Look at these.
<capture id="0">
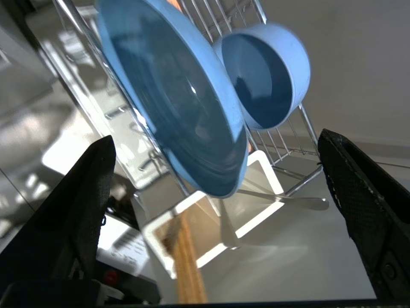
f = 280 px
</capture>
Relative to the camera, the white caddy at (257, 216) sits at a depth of 327 mm.
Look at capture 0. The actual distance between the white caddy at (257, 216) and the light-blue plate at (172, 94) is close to 170 mm.
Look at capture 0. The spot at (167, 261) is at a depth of 305 mm.
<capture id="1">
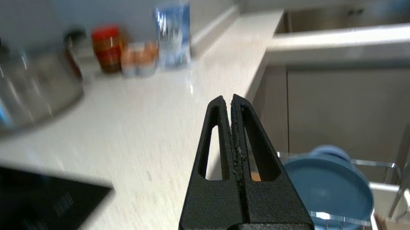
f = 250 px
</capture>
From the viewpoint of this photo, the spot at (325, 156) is 507 mm away.
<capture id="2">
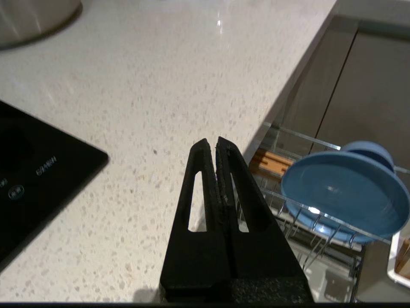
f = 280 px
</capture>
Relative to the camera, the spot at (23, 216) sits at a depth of 199 mm.
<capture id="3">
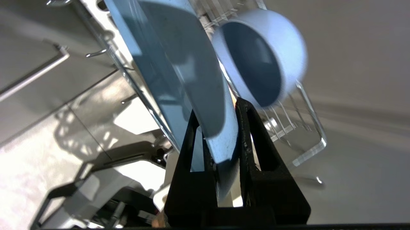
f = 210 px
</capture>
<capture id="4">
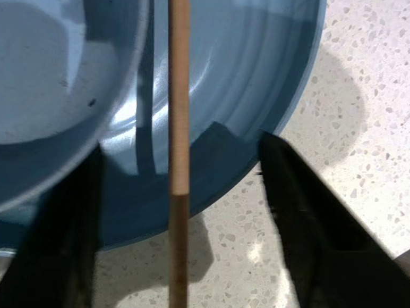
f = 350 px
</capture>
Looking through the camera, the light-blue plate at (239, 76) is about 149 mm away.
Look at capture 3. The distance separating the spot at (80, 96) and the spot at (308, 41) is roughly 776 mm.
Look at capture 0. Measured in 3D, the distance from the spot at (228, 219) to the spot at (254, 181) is 54 mm.
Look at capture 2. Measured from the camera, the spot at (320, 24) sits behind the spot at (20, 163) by 133 mm.
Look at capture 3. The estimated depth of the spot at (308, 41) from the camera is 364 mm.
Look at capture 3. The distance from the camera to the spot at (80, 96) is 783 mm.
